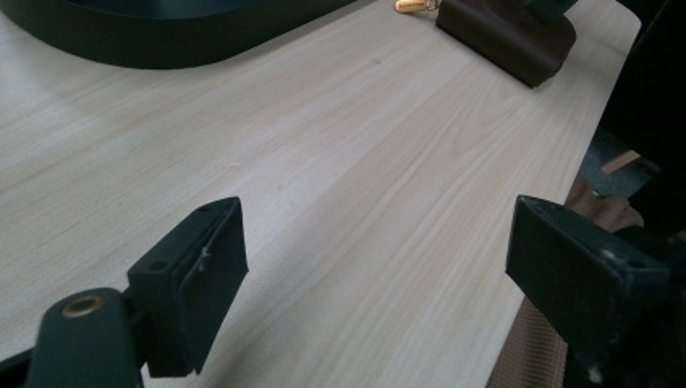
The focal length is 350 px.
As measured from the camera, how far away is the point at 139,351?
6.3cm

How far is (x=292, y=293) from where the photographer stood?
0.472 ft

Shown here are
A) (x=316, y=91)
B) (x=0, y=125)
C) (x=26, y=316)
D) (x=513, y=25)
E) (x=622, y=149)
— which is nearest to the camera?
(x=26, y=316)

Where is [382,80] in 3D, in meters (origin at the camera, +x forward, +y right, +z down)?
(0.229, 0.026, -0.075)

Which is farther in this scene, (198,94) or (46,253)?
(198,94)

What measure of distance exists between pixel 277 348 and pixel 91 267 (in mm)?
74

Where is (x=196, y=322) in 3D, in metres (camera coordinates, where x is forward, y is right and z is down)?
(0.071, -0.030, 0.026)

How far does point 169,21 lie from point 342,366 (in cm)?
16.9

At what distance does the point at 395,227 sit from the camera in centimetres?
17.4

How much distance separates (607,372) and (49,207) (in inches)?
7.03

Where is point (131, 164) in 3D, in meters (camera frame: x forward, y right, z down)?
(0.151, -0.092, -0.013)

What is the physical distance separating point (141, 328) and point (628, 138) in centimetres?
165.3

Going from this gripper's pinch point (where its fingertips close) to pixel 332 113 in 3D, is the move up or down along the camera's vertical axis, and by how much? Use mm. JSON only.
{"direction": "up", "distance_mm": 53}

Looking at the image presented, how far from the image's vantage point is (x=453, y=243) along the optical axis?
0.18 metres

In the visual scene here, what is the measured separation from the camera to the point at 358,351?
0.14 meters

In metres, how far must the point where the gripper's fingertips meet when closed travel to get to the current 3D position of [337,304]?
0.05

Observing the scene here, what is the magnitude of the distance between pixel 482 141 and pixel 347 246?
12.4 cm

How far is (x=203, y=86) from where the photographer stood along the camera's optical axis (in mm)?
183

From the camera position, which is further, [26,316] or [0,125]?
[0,125]

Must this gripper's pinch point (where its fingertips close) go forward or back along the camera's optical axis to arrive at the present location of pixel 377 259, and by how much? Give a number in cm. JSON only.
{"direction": "forward", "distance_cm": 4.9}

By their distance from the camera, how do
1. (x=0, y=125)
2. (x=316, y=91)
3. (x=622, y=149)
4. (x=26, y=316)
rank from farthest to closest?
(x=622, y=149) > (x=316, y=91) > (x=0, y=125) > (x=26, y=316)

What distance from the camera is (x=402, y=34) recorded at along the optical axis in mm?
261

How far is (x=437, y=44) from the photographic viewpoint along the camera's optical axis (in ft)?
0.88

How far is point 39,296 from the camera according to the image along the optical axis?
0.12 metres

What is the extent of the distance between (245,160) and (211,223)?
3.60 inches

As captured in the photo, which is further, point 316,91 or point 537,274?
point 316,91

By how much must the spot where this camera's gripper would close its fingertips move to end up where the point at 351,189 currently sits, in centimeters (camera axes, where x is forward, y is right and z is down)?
(6.5, -0.5, -1.0)
